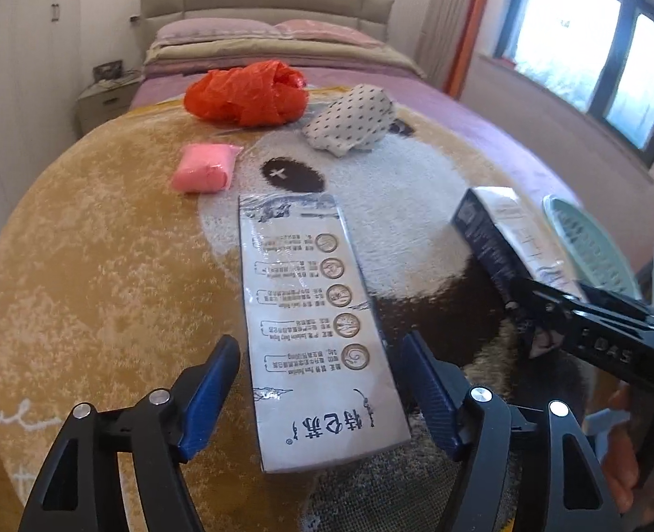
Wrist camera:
> Measure how far the blue milk carton at column 308, row 302 and the spot at column 107, row 81 are from each other. I need it in cm. Reply in plain English.
Looks like 226.4 cm.
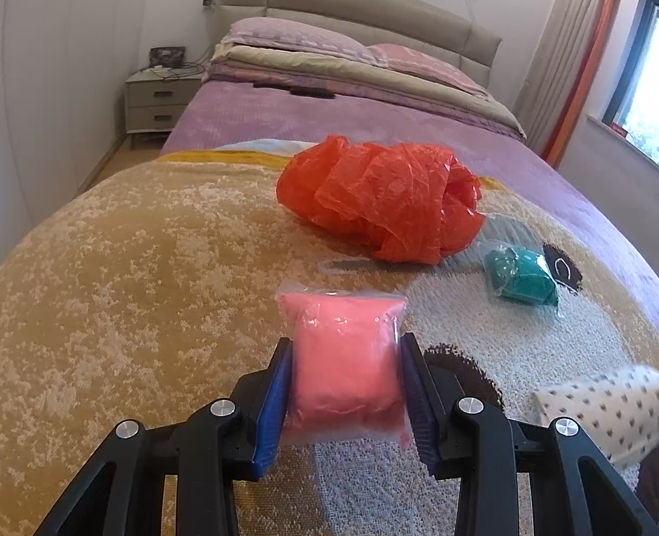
> Measure how far the teal packet at column 521, row 274 and the spot at column 514, row 9 are from each other. I need it in cm. Reply in plain English.
Looks like 272.9 cm.
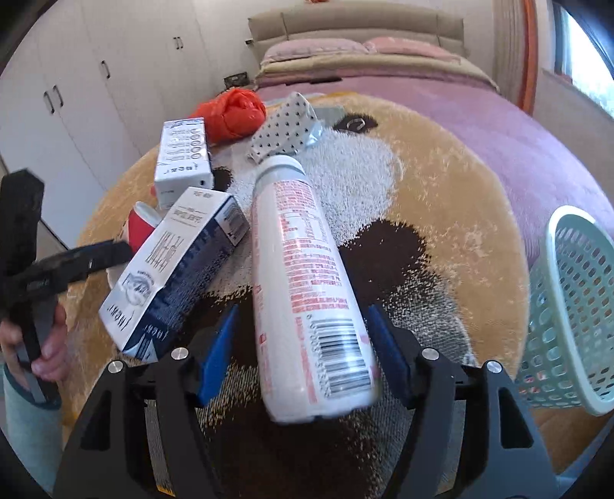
> Measure how far the white bottle at column 307, row 276 and the spot at column 173, row 228 are from each other. I need it in cm. Reply in plain English.
Looks like 11.6 cm.
